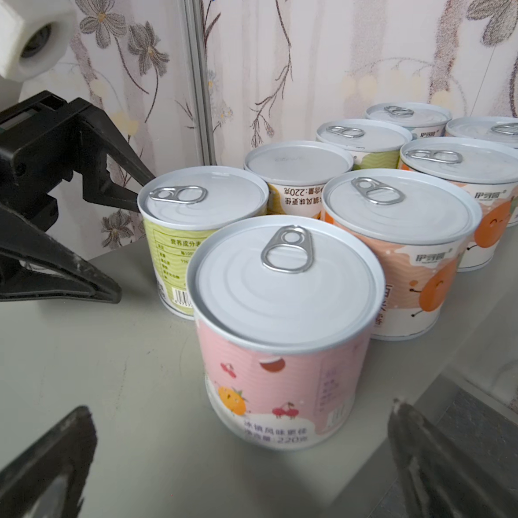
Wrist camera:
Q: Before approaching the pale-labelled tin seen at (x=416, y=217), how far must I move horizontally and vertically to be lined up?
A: Relative to where the gripper currently aims, the pale-labelled tin seen at (x=416, y=217) lies 88 mm to the right and 36 mm up.
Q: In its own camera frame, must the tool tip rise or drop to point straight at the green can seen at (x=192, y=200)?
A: In my own camera frame, to point at the green can seen at (x=192, y=200) I have to go up.
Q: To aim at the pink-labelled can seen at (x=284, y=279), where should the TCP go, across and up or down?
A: The alignment correction needed for the pink-labelled can seen at (x=284, y=279) in the gripper frame is 18 mm to the right and 26 mm up.
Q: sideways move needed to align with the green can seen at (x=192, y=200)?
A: The left/right gap between the gripper fingers and the green can seen at (x=192, y=200) measures 26 mm to the left.
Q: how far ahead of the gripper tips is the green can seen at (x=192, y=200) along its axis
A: The forward distance from the fingertips along the gripper's axis to the green can seen at (x=192, y=200) is 106 mm.
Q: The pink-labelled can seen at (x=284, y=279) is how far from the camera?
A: The pink-labelled can seen at (x=284, y=279) appears at a camera distance of 117 mm.
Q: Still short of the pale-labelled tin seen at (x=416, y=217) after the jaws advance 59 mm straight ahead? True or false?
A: True
